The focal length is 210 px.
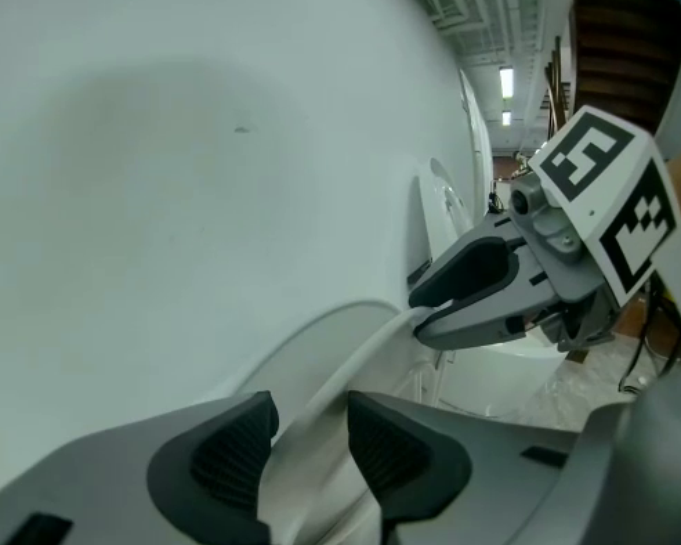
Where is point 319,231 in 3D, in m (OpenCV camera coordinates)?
(-0.043, -0.088, 0.442)

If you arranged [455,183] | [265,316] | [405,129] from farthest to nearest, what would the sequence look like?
[455,183] > [405,129] > [265,316]

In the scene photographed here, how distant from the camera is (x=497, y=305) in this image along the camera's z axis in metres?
0.12

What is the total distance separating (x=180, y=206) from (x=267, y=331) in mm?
258

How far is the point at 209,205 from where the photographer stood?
263 mm

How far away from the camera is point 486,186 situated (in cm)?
328.6

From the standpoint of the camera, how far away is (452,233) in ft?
2.24

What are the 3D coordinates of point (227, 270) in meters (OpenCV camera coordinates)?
(-0.176, -0.005, 0.296)

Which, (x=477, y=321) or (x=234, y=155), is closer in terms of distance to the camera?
(x=477, y=321)

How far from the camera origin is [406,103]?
732 millimetres

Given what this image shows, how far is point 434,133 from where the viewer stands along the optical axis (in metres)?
1.01

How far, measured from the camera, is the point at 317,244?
1.446ft

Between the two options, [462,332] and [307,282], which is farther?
[307,282]

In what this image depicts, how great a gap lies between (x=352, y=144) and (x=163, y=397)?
0.67 meters

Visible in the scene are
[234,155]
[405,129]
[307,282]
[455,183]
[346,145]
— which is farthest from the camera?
[455,183]

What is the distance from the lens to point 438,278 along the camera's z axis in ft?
0.61

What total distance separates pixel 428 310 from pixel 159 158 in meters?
0.36

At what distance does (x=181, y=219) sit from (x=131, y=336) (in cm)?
18.0

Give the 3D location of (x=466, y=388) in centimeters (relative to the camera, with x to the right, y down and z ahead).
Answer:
(51.6, 44.5, 71.9)

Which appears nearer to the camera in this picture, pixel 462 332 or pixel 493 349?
pixel 462 332

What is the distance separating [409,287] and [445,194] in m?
0.40

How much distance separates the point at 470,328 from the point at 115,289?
37.0 centimetres

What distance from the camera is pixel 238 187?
294 millimetres
